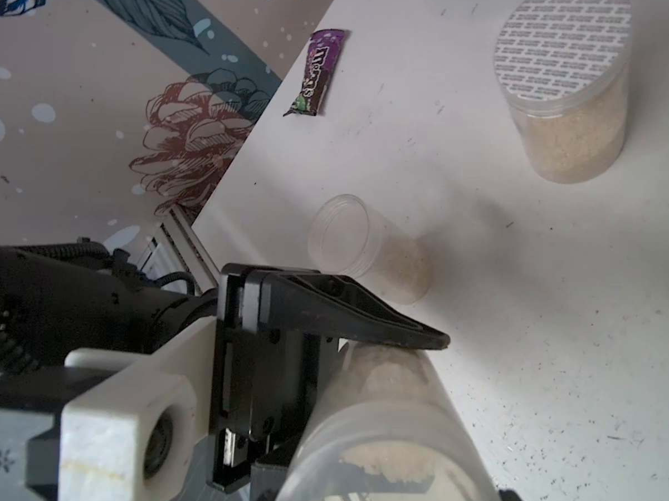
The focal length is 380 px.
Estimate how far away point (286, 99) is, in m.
0.566
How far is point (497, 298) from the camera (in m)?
0.352
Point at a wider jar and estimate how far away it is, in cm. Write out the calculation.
Position in the image: (564, 37)
Edges: (496, 76), (627, 80)
Span in pixels = sqrt((627 - 496)^2 + (80 - 76)^2) = 131 px
Actual span ≈ 8.4 cm
Depth = focal length * actual span / span in pixels = 380 * 8.4 / 131 = 24.4 cm
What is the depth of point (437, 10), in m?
0.456
